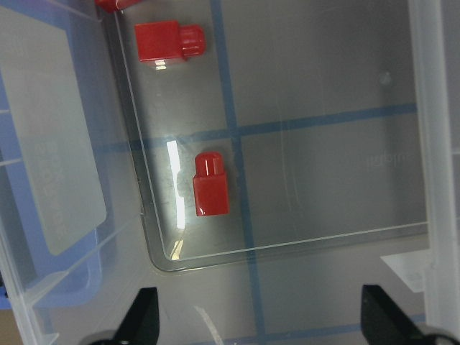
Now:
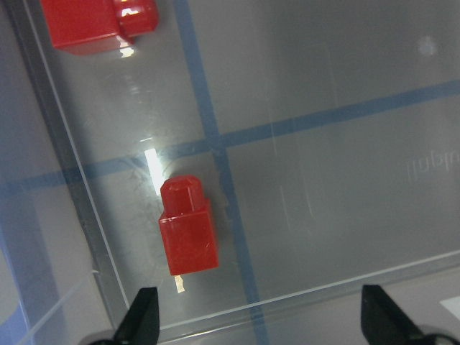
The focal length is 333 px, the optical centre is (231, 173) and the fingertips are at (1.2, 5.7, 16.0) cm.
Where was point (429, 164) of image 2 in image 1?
[382, 161]
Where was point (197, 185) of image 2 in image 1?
[219, 158]
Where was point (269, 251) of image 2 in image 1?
[263, 212]
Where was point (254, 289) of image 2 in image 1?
[251, 237]
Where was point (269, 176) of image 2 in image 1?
[269, 159]
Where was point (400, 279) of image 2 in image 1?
[357, 243]
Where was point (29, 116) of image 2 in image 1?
[112, 102]
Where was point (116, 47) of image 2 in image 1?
[175, 62]
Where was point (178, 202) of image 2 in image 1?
[206, 168]
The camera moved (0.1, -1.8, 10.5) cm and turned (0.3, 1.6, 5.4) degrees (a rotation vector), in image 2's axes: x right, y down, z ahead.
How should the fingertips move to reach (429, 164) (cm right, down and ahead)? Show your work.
In image 1: (382, 161)
Lens distortion: small
With the camera's turn undone = (382, 161) rotated by (-0.3, -1.6, -5.4) degrees = (369, 149)
Parallax in x = 369 - 429 = -60 px
Pixels from centre = 369 - 231 = 138 px
Depth = (focal length · move right - pixels from centre · move ahead) / parallax = (333 · 0.1 - 138 · 10.5) / (-60) = (33.3 - 1449) / (-60) = -1415.7 / (-60) = 23.6 cm
Right of the camera = (x - centre x) · depth / focal length = (429 - 231) · 23.6 / 333 = 14.0 cm
Down from the camera = (y - centre y) · depth / focal length = (164 - 173) · 23.6 / 333 = -0.6 cm
Offset = (right, down, depth) - fingertips = (14.0, -0.6, 23.6) - (1.2, 5.7, 16.0) = (12.8, -6.3, 7.6) cm
Between the fingers? no
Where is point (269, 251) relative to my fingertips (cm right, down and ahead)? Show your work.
In image 1: (263, 212)
Lens distortion: small
With the camera's turn undone = (263, 212) rotated by (-0.3, -1.6, -5.4) degrees = (257, 211)
Parallax in y = 211 - 251 = -40 px
Pixels from centre = 211 - 173 = 38 px
Depth = (focal length · move down - pixels from centre · move ahead) / parallax = (333 · (-1.8) - 38 · 10.5) / (-40) = (-599.4 - 399) / (-40) = -998.4 / (-40) = 25.0 cm
Right of the camera = (x - centre x) · depth / focal length = (269 - 231) · 25.0 / 333 = 2.9 cm
Down from the camera = (y - centre y) · depth / focal length = (251 - 173) · 25.0 / 333 = 5.9 cm
Offset = (right, down, depth) - fingertips = (2.9, 5.9, 25.0) - (1.2, 5.7, 16.0) = (1.7, 0.2, 9.0) cm
Between the fingers? no
